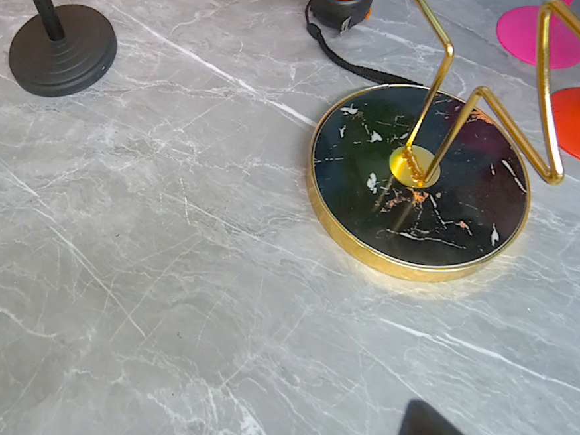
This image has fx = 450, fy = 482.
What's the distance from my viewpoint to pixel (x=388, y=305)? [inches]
13.4
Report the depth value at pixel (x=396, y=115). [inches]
15.3
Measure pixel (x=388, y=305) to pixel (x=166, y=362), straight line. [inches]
6.2
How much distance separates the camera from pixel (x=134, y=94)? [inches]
15.7
